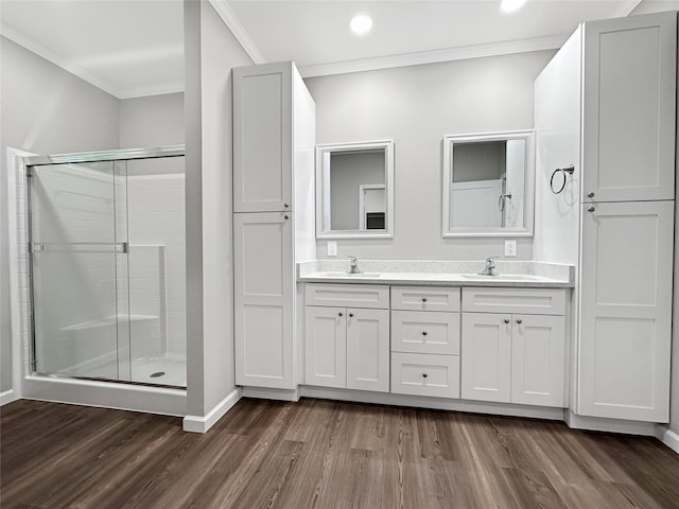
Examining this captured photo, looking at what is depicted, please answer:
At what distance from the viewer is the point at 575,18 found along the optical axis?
2.16 m

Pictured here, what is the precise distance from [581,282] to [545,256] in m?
0.47

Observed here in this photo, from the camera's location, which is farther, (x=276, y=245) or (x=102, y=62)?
(x=102, y=62)

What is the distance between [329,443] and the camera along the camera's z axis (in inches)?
67.2

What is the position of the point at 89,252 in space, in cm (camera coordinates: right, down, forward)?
(-194, -1, 239)

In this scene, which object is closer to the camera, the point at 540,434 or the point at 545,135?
the point at 540,434

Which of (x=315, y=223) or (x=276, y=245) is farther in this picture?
(x=315, y=223)

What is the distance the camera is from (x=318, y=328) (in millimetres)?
2215

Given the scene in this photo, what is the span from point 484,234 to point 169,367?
2713mm

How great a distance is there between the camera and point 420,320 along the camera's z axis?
2.08 metres

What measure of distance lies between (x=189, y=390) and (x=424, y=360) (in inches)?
58.9

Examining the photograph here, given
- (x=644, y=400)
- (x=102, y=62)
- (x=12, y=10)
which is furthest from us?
(x=102, y=62)

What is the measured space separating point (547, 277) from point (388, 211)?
48.9 inches

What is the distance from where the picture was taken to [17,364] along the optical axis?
7.36 feet

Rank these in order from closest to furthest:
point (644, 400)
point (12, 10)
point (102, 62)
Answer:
1. point (644, 400)
2. point (12, 10)
3. point (102, 62)

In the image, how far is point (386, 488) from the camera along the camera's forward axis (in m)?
1.38

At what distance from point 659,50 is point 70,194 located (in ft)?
13.0

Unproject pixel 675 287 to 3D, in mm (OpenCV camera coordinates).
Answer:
(1847, 184, 1694)

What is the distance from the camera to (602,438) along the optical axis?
1.76 meters

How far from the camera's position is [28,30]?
92.0 inches

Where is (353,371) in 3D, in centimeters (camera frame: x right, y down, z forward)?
(10, 82, 215)

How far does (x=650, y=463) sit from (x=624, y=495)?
0.38 meters

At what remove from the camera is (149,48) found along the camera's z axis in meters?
2.62
